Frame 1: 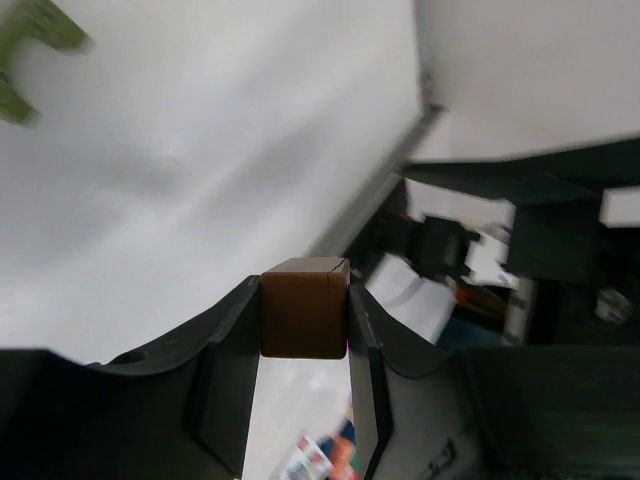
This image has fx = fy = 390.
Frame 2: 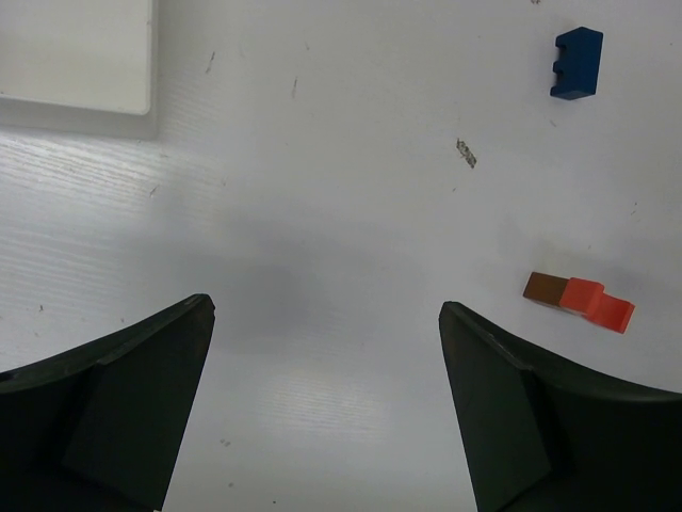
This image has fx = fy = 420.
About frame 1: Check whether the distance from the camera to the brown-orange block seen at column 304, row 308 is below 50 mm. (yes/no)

No

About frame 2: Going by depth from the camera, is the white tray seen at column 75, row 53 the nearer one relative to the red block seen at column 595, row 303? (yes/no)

Yes

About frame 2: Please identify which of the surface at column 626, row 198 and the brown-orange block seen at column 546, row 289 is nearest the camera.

The brown-orange block seen at column 546, row 289

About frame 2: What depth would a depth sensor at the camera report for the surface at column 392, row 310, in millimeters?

Around 392 mm

